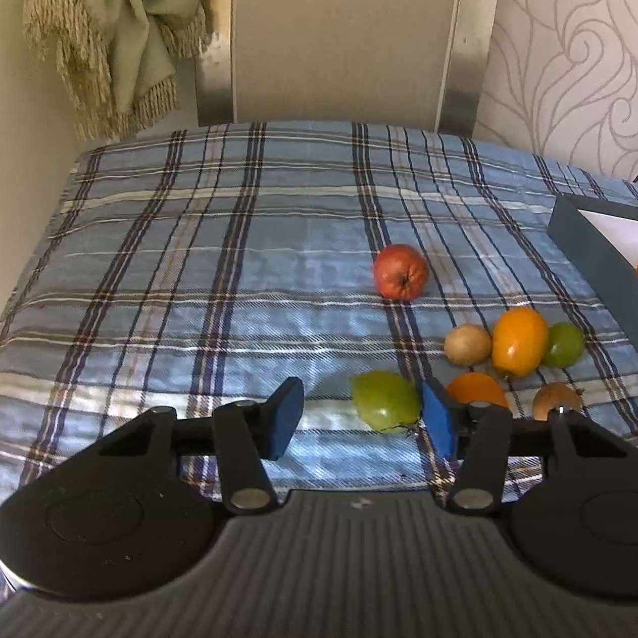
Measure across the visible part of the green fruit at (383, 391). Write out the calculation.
Physical span ≈ 2.6 cm
Opposite edges: (377, 370), (395, 428)
Span in the image = √((395 - 377)² + (428 - 370)²) = 61 px
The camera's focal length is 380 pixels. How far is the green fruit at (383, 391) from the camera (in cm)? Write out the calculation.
Distance = focal length · physical span / span in the image = 380 · 2.6 / 61 = 16.2 cm
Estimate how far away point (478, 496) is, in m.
0.061
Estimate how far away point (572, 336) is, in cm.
19.0
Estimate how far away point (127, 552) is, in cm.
4.1
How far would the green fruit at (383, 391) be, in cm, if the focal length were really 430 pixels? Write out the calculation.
Distance = focal length · physical span / span in the image = 430 · 2.6 / 61 = 18.3 cm
